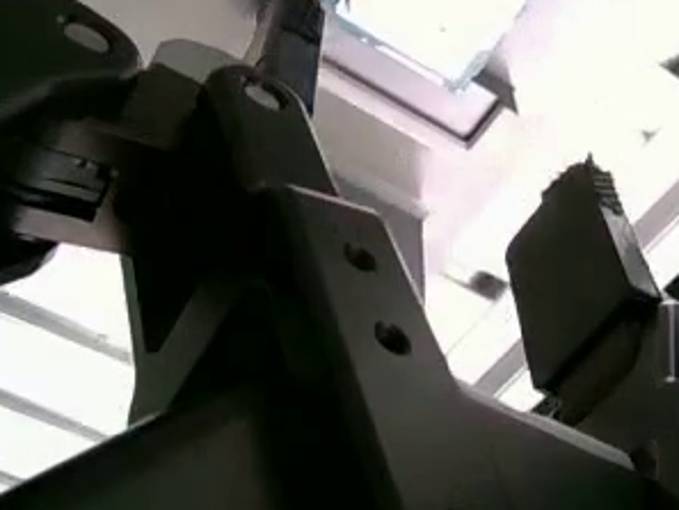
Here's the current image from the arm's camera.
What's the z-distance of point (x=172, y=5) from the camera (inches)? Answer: It's 7.9 in away.
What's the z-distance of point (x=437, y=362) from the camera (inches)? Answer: It's 3.4 in away.
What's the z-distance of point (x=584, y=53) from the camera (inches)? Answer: It's 8.0 in away.
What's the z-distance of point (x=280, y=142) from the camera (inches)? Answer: It's 4.3 in away.
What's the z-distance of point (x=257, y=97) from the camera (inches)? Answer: It's 4.6 in away.
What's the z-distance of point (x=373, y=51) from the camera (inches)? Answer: It's 7.7 in away.
